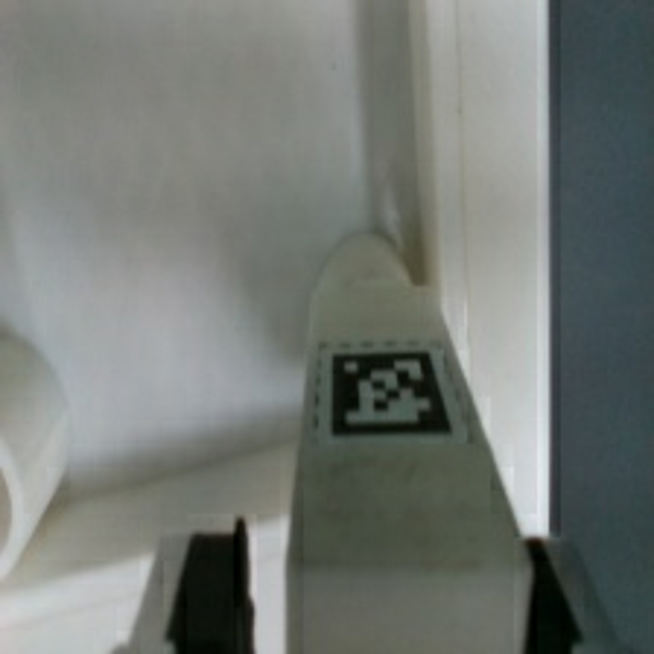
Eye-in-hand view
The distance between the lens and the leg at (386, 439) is 7.6 cm.
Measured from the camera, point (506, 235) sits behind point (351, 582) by 5.7 cm.
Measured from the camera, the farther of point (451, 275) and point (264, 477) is point (264, 477).
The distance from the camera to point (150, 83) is 13.3 cm.
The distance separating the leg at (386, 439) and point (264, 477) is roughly 7.6 cm.
